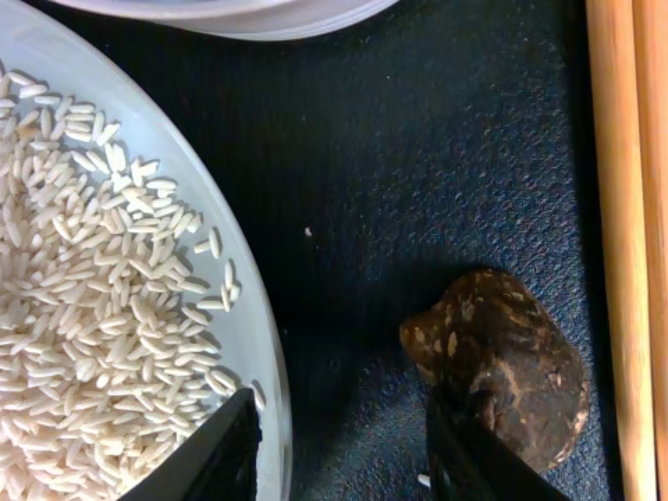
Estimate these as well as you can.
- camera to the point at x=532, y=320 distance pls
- approximately 0.087 meters
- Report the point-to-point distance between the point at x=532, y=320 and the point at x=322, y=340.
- approximately 0.048 meters
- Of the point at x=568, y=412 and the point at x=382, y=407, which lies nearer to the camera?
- the point at x=568, y=412
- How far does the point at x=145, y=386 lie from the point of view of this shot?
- approximately 0.108 meters
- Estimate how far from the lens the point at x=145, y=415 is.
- approximately 0.109 meters
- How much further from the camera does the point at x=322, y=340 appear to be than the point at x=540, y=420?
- approximately 0.026 meters
